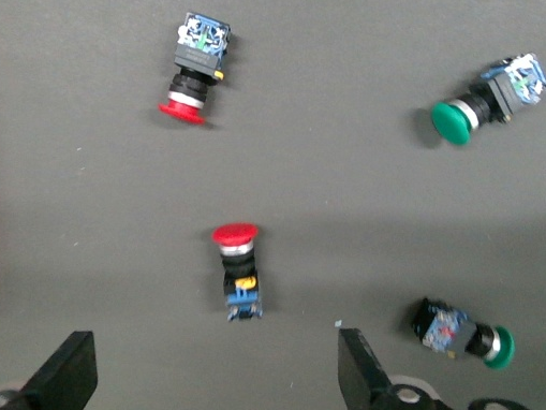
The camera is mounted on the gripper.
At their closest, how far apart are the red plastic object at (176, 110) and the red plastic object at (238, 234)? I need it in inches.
3.6 in
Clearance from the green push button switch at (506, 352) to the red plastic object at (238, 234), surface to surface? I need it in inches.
9.4 in
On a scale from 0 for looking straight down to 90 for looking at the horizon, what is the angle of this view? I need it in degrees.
15°
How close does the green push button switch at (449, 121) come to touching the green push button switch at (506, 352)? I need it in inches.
7.0 in
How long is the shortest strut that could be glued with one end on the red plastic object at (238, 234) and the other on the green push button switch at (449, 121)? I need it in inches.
6.6 in
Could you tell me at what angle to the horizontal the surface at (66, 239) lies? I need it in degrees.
0°
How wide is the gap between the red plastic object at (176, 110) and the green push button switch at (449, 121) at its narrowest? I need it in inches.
7.2 in
